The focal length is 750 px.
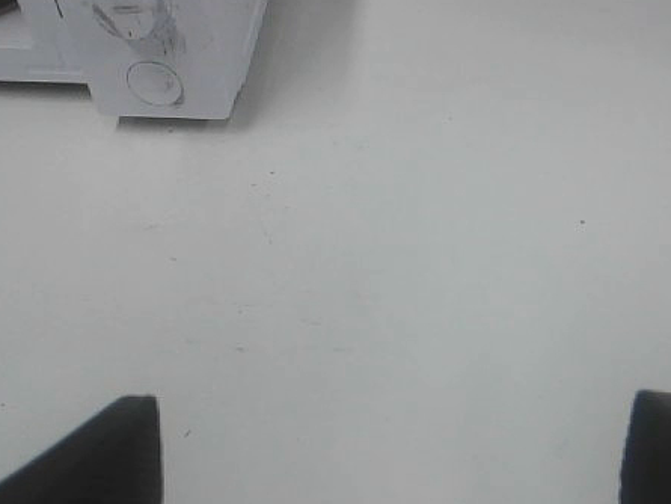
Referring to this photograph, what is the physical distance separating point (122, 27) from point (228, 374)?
0.719ft

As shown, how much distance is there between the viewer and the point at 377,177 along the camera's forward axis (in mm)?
512

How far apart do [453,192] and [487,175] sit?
0.099 ft

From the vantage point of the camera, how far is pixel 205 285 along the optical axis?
45.6 cm

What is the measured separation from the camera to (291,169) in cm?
52.0

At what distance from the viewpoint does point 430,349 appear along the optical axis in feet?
1.368

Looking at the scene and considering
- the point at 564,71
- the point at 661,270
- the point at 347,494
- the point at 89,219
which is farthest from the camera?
the point at 564,71

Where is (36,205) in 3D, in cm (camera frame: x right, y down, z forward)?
(-19.3, -3.0, 50.9)

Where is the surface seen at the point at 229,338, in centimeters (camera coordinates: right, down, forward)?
(-5.9, 4.9, 42.9)

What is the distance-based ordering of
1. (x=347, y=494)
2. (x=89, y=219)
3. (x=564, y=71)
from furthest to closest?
(x=564, y=71), (x=89, y=219), (x=347, y=494)

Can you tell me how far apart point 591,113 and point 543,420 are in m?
0.266

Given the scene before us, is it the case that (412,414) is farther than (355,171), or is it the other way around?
(355,171)

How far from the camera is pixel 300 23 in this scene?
2.105 feet

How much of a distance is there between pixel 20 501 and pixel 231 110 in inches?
18.49

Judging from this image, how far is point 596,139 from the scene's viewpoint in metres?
0.531

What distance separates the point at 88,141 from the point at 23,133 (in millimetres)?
48

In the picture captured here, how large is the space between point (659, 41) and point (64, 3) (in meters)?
0.453

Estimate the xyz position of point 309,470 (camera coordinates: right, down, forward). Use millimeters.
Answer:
(-12, 107, 374)

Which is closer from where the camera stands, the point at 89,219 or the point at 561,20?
the point at 89,219

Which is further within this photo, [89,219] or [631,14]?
[631,14]

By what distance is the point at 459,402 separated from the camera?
0.394 metres

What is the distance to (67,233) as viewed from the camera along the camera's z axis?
1.611 ft

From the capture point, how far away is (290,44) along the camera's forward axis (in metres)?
0.622
